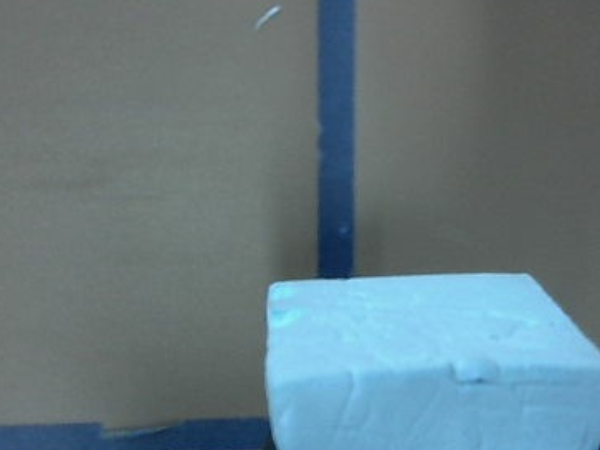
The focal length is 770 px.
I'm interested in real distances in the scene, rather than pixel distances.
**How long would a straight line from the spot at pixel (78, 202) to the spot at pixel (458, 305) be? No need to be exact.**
4 in

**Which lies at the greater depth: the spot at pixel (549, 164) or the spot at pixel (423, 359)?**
The spot at pixel (549, 164)

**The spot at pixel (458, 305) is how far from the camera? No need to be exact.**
6 in

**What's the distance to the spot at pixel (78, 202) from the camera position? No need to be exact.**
8 in

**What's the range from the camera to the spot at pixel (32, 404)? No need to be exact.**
9 in

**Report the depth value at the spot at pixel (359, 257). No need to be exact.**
8 in

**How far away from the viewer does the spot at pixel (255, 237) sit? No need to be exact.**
8 in

